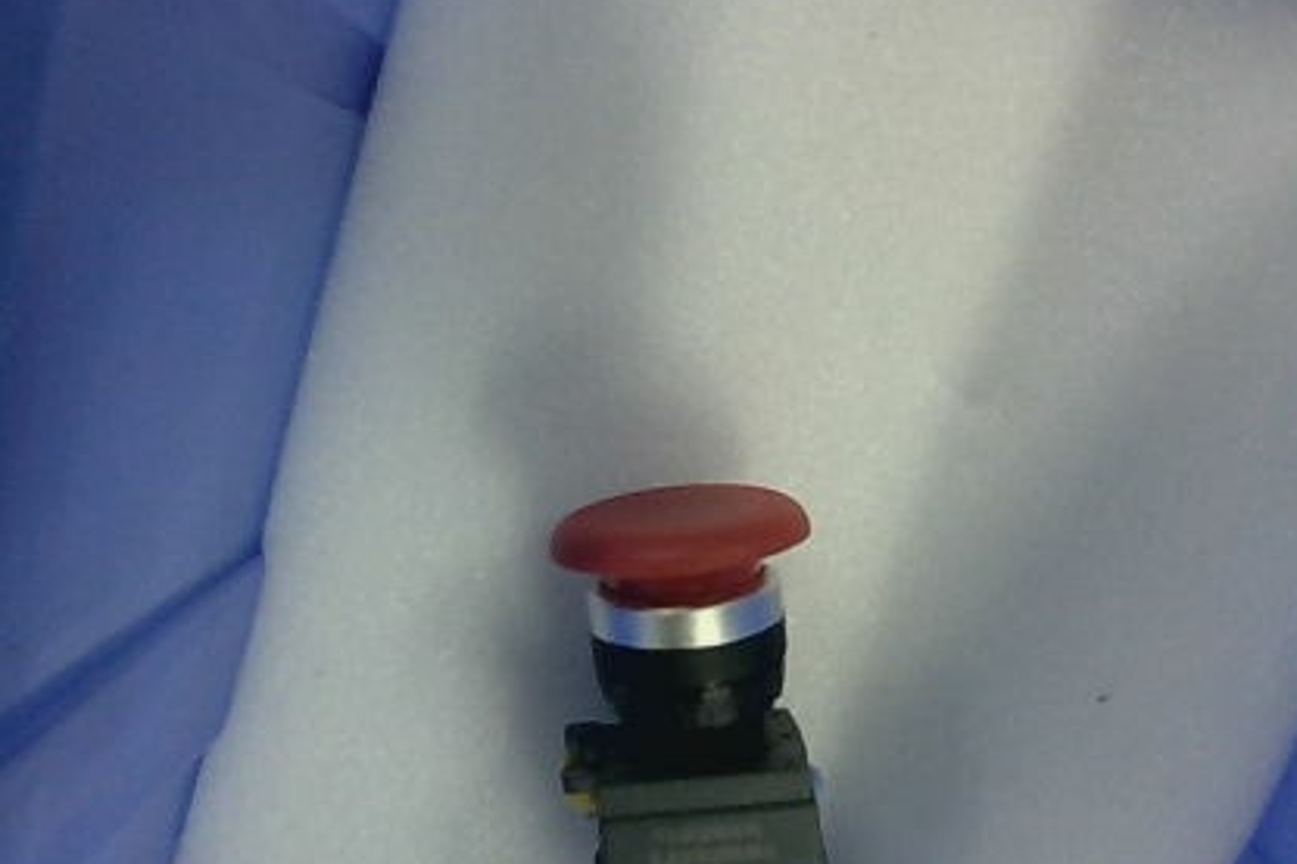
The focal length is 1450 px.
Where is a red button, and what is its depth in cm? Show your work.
Location: (684, 544)
Opposite edges: (553, 545), (796, 545)
Apparent size = 796 - 553 = 243 px
Actual size: about 3.5 cm
Depth = focal length * actual size / apparent size = 1450 * 3.5 / 243 = 20.9 cm
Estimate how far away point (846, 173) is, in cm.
22.8
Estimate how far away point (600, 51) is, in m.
0.226
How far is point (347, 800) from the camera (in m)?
0.247
